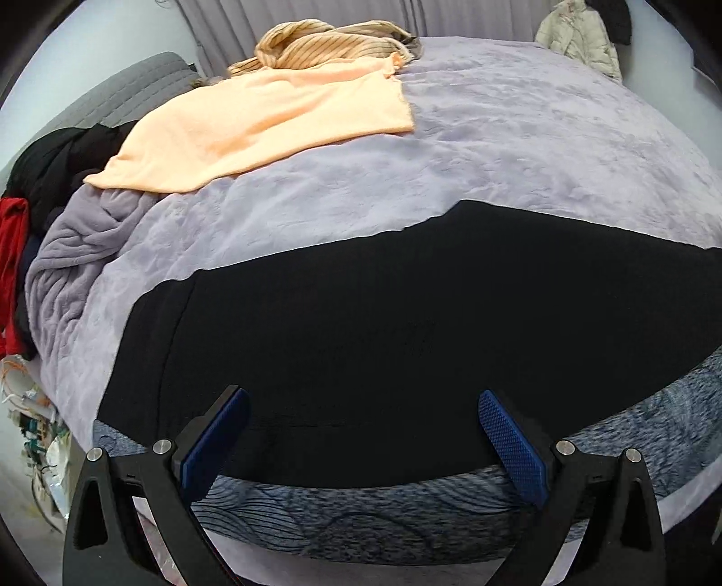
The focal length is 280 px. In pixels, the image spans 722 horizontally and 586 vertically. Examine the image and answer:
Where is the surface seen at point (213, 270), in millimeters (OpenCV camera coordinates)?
(-125, -31, 209)

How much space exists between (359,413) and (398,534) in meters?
0.060

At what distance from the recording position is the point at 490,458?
0.315 ft

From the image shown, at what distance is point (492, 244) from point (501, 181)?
0.367 feet

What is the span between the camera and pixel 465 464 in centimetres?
9.7

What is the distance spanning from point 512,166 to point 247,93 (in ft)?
1.714

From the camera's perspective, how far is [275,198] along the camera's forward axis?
0.281m

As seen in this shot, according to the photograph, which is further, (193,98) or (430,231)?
(193,98)

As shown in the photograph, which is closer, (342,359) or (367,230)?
(342,359)

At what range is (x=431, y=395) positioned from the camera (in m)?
0.120

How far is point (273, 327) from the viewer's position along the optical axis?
16.1 centimetres

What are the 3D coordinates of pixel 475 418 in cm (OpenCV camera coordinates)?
(5.0, 4.9, 10.8)

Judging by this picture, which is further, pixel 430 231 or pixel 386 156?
pixel 386 156

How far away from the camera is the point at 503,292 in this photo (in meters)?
0.139

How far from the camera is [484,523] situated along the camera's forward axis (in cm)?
7.9

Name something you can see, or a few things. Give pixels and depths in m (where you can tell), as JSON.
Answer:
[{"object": "lilac blanket", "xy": [518, 149], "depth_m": 0.243}, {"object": "peach garment", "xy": [270, 121], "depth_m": 0.389}, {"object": "tan striped garment", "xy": [325, 43]}]

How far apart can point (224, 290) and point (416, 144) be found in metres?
0.256

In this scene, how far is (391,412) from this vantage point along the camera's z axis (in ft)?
0.391
